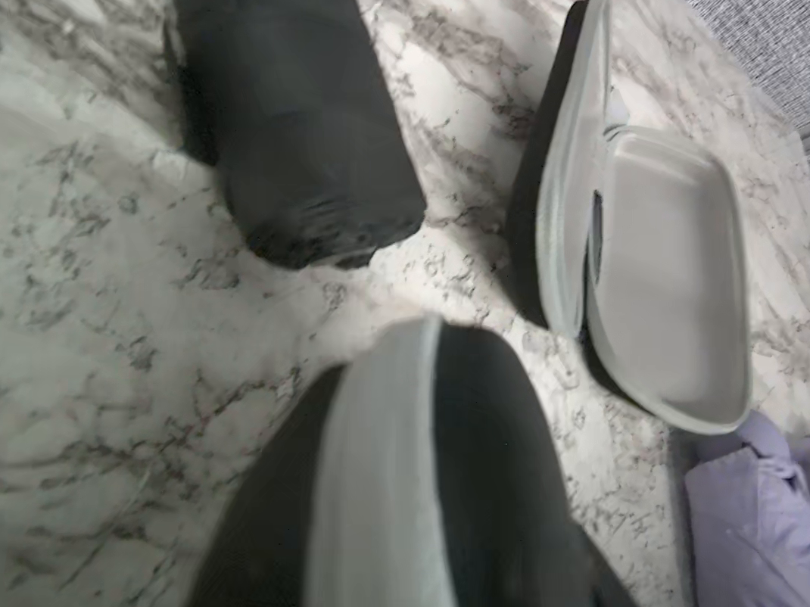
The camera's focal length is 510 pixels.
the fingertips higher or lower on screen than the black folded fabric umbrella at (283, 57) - Lower.
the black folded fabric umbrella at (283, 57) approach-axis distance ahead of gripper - 0.083 m.
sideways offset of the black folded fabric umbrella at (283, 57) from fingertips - Left: 0.034 m.
